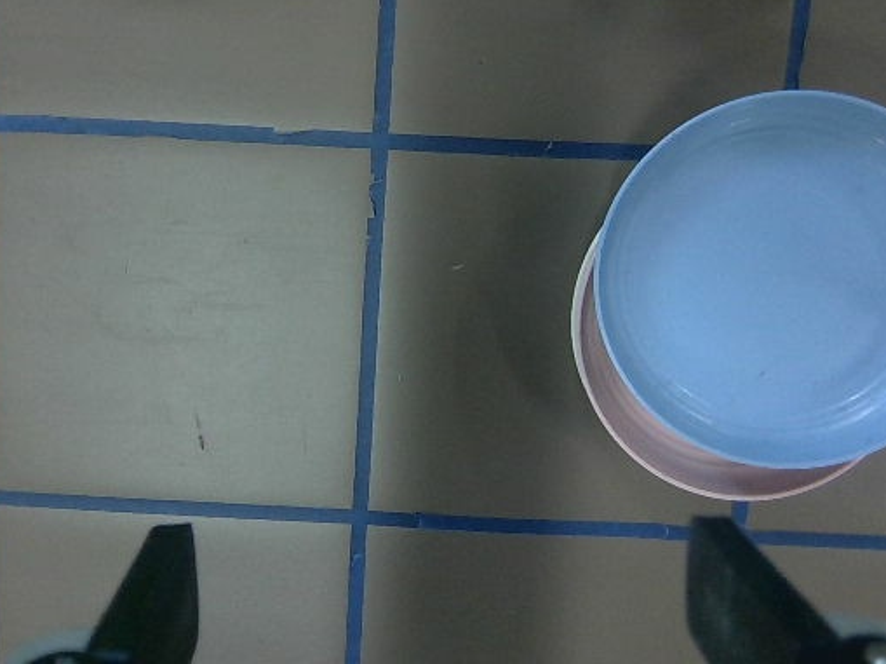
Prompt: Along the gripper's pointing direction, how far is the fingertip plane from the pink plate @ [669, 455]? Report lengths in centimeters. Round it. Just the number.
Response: 32

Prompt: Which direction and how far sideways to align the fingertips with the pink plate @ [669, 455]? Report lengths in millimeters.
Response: right 164

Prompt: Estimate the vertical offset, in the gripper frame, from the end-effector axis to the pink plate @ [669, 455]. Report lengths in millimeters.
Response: down 105

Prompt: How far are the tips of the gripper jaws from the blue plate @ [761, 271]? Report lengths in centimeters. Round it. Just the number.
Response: 40

